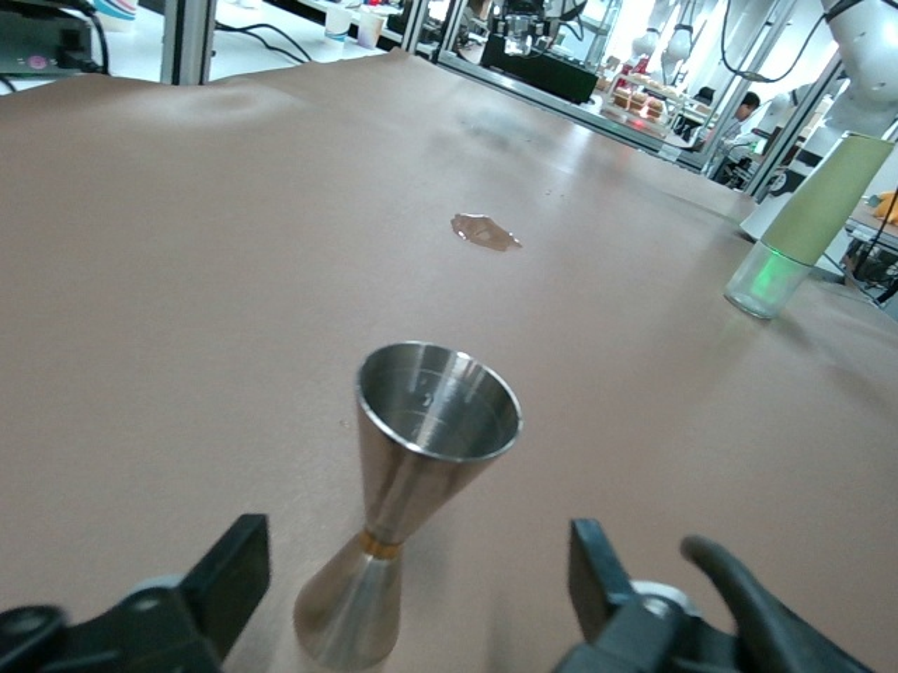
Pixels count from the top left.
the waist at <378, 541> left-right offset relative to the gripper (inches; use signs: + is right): -0.6
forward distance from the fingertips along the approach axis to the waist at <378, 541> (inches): 0.5
